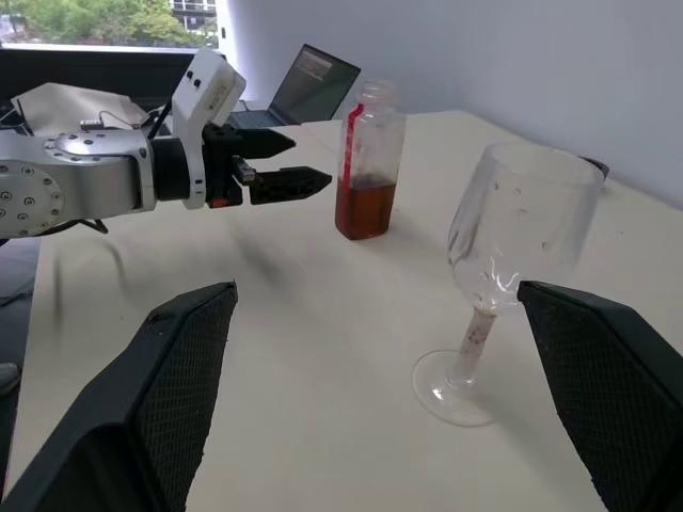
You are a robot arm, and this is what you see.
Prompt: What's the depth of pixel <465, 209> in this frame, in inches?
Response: 8.4 in

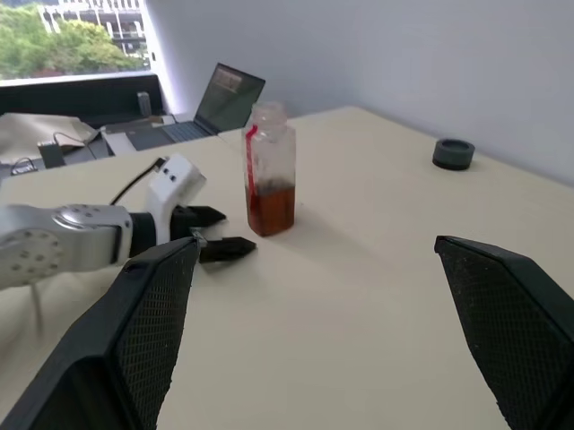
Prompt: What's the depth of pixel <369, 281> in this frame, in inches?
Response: 14.5 in

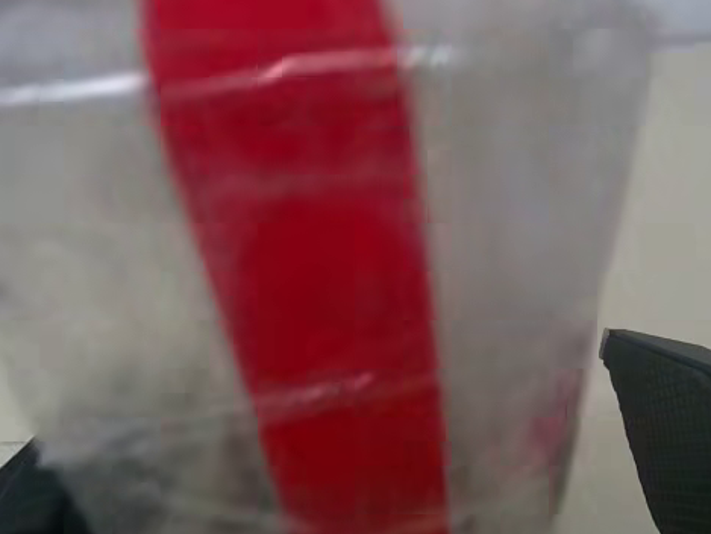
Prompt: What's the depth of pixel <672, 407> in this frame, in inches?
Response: 3.0 in

